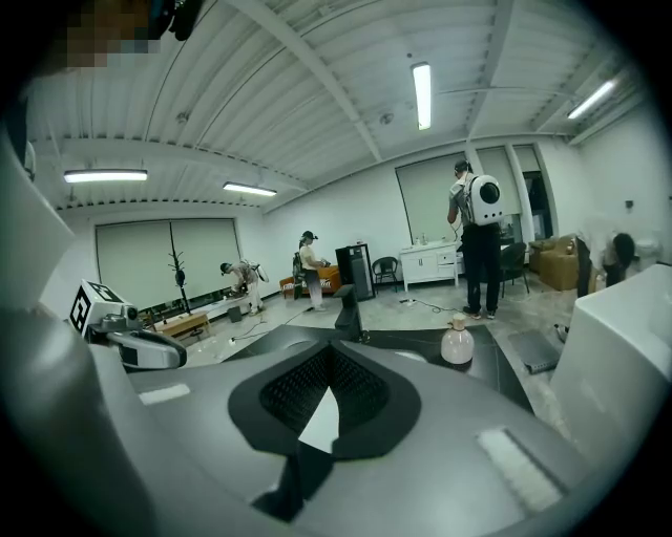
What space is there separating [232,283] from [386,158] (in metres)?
4.799

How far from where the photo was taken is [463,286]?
7.427ft

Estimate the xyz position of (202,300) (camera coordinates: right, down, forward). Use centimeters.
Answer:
(-324.1, 85.5, 315.2)

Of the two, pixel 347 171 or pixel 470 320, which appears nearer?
pixel 470 320

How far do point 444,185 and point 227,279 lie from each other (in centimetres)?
558.9

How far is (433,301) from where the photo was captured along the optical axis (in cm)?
211.5

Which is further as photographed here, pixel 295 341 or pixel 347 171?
pixel 347 171

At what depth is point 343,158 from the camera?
2.895 m

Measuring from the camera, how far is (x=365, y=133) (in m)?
1.980

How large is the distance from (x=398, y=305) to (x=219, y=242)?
171.76 inches

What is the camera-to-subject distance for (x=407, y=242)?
3.164 m

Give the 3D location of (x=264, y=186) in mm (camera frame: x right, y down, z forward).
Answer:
(-1680, -1867, 3332)

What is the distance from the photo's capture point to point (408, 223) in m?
3.123

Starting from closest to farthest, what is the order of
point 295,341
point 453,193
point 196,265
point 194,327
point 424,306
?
point 295,341
point 453,193
point 424,306
point 194,327
point 196,265

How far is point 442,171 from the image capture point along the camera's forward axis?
2629mm

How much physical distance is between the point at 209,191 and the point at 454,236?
518.5 centimetres

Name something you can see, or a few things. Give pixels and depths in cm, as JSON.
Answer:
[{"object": "bottle", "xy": [455, 342], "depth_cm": 28.1}]

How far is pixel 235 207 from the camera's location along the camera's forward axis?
3.848m
